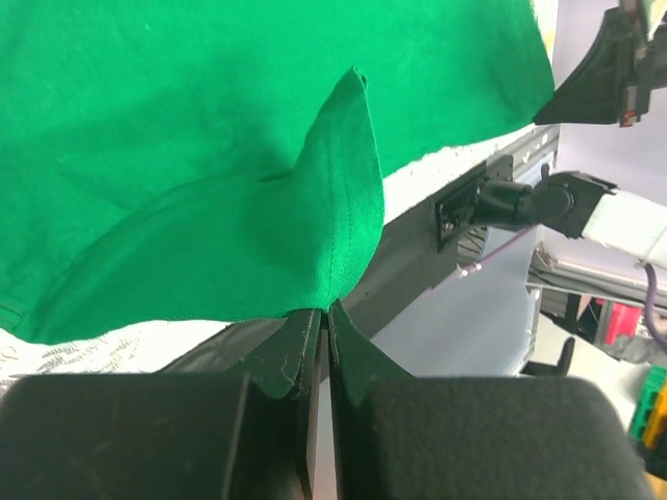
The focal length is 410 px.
1. Is it the case that pixel (427, 183) is closer to the camera than pixel (104, 44)? True or false?
False
2. What distance separates pixel (55, 224) from the camera? In centimetres, please. Just the number.
20.8
3. Which is farther from the spot the photo was taken from, pixel (139, 234) or pixel (505, 167)?
pixel (505, 167)
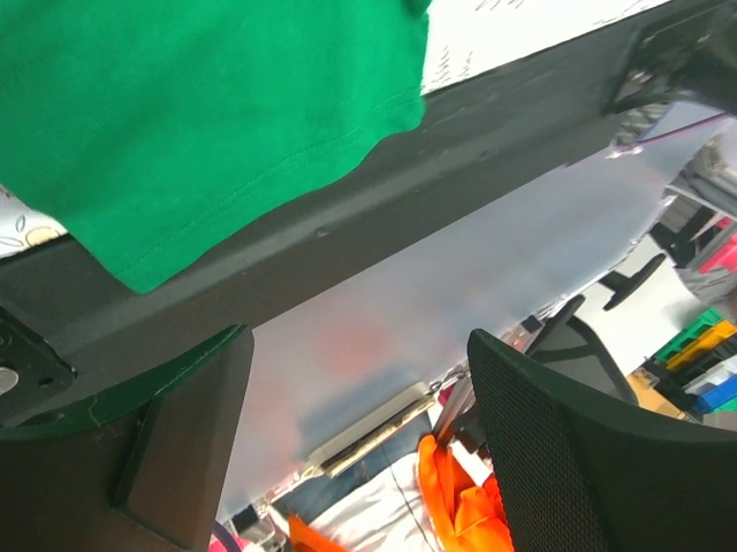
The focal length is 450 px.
4. Is it the case that pixel (81, 408) is closer to the camera than pixel (509, 215)? True or false?
True
5. What distance separates pixel (152, 188) from the camera? In centimetres, please. Just the number.
17.4
6. Which is farther from the spot the photo was taken from, pixel (578, 512) or pixel (136, 361)?
pixel (136, 361)
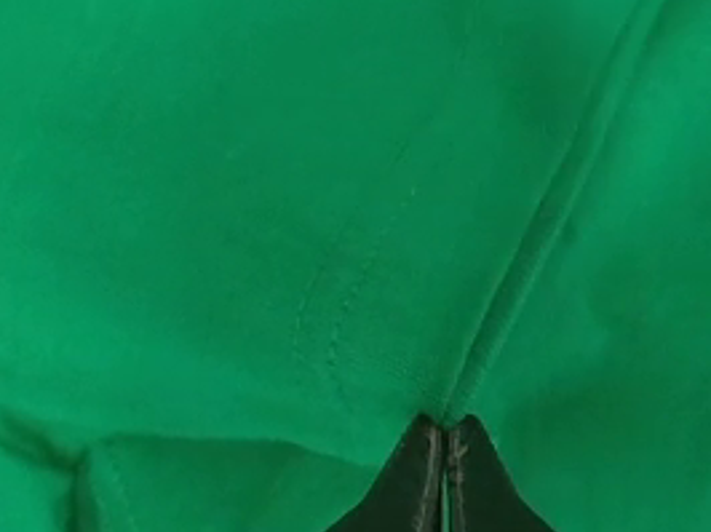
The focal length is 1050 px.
7. What distance separates pixel (276, 383) from the camera? In centimetres, please. Just the number.
18.0
8. Which is farther from the spot the photo was taken from, pixel (132, 450) or pixel (351, 514)?
pixel (132, 450)
